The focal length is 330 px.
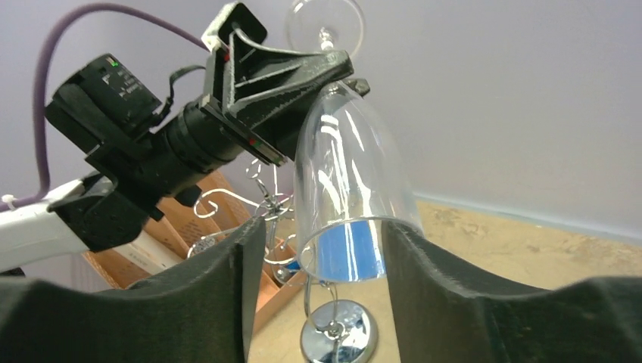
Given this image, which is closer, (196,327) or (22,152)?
(196,327)

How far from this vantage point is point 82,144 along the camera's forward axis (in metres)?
0.253

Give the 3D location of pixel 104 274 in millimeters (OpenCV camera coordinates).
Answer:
(-466, 182, 681)

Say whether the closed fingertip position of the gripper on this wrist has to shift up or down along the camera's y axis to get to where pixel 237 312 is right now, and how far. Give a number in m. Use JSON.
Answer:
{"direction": "down", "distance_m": 0.023}

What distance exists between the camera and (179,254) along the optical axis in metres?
0.784

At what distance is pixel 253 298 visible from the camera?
121 mm

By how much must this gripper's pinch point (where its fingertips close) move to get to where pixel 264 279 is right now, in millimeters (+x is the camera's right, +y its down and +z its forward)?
(-141, 195, 599)

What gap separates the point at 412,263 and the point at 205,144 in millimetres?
207

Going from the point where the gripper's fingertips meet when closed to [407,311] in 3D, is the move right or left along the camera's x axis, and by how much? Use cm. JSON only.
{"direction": "right", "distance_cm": 2.7}

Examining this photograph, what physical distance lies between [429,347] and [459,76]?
2.185 feet

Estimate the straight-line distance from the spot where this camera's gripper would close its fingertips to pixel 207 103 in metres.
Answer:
0.121

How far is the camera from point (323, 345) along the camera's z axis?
59.4 cm

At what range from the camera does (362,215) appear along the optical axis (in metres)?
0.146

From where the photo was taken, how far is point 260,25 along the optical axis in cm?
31.5

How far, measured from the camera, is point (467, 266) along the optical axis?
0.288 feet

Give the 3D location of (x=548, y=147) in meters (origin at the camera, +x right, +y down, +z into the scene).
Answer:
(0.422, -0.075, 0.621)

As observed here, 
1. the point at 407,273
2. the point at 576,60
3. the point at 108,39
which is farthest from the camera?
the point at 108,39

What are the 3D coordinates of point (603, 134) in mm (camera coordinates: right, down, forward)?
(471, -89, 555)

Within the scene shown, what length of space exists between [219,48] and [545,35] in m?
0.528

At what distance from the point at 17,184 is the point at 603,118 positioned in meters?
1.068

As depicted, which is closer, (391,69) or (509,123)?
(509,123)

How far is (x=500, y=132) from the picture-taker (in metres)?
0.662

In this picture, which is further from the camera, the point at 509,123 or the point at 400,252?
the point at 509,123

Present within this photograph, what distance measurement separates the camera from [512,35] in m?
0.550

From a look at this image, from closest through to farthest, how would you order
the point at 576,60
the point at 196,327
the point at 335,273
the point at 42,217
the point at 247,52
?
the point at 196,327, the point at 335,273, the point at 247,52, the point at 42,217, the point at 576,60

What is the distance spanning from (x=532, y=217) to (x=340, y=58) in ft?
2.286

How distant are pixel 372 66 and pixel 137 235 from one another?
2.055 feet
